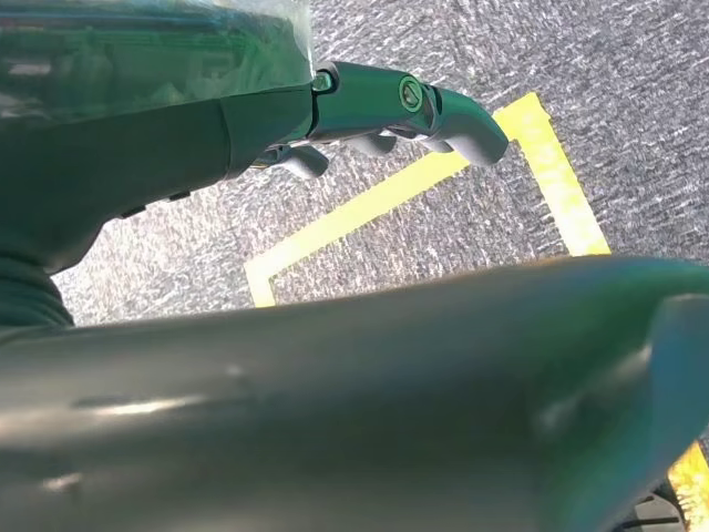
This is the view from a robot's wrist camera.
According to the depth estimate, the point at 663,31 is 411 mm from the camera.
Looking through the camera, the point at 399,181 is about 550 mm away.
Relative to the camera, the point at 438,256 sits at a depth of 531 mm.
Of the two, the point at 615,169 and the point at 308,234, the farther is the point at 308,234.
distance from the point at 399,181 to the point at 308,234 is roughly 143 mm
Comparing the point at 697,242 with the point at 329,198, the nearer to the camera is the point at 697,242.
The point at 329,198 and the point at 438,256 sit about 161 mm from each other.
